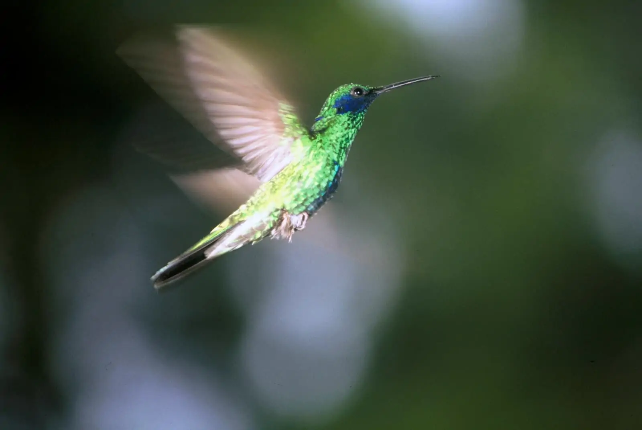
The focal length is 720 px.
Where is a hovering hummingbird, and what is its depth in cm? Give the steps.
Position in the image: (252, 137)
Endpoints: (133, 39), (316, 211)
Span in pixels = √((316 − 133)² + (211 − 39)²) = 251 px
Physical span ≈ 9.8 cm
Distance from the camera = focal length × physical span ÷ span in pixels = 720 × 9.8 ÷ 251 = 28.1 cm
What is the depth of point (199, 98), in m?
0.263
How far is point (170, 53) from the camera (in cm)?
25.7
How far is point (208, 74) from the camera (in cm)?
25.7
